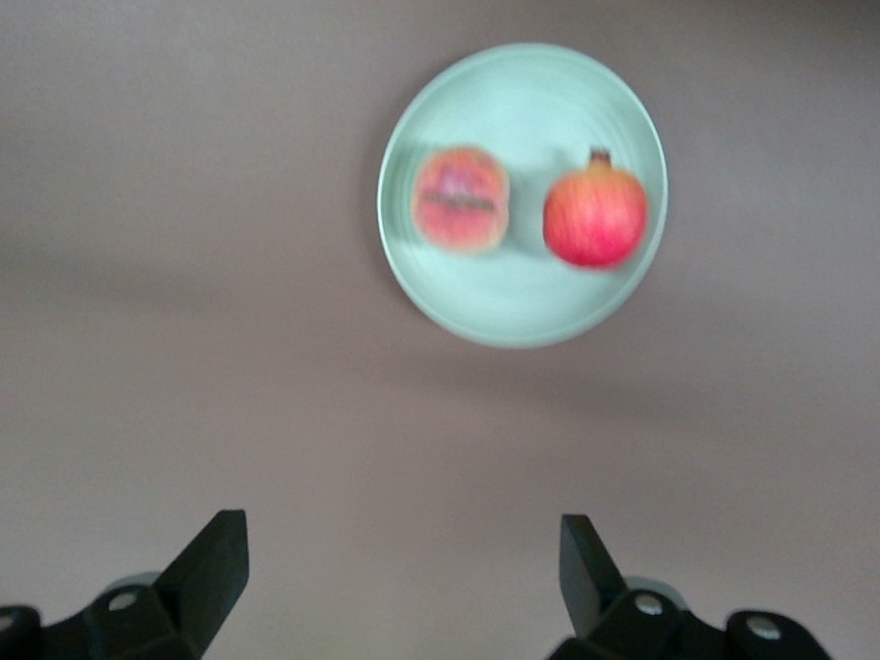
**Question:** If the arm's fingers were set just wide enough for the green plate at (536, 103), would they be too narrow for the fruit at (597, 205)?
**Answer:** no

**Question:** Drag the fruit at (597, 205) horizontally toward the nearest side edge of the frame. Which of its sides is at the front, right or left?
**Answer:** right

